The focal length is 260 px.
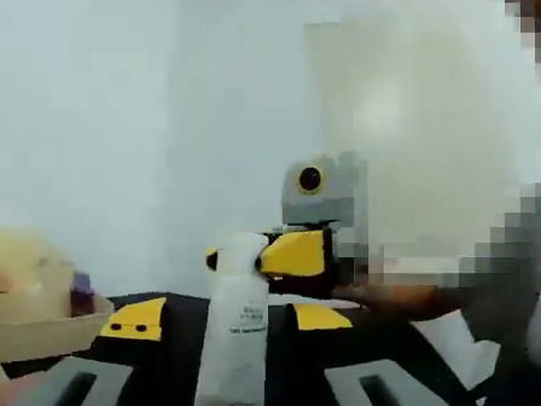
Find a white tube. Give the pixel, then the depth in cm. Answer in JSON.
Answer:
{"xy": [233, 335], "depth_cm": 10.3}

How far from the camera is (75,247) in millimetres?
446

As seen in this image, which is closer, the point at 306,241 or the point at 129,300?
the point at 306,241

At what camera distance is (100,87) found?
0.500 meters

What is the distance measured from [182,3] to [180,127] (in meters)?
0.606

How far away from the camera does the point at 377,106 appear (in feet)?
2.085

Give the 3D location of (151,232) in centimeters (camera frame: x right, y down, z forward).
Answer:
(-35.7, 9.4, 71.4)

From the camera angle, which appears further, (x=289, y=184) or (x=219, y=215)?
(x=219, y=215)

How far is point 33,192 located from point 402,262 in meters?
0.848

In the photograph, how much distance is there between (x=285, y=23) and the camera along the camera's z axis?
0.740 metres

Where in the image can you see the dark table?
[170,381]

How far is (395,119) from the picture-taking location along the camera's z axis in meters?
0.618

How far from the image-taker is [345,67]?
674 millimetres

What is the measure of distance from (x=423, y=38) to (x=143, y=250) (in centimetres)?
114.4

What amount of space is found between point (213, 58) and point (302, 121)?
41.7 cm

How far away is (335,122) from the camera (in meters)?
0.663

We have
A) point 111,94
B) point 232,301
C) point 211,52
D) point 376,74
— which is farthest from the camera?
point 211,52

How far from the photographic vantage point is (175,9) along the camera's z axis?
760mm

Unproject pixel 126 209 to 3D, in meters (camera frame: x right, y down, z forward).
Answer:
(-0.387, 0.022, 0.614)
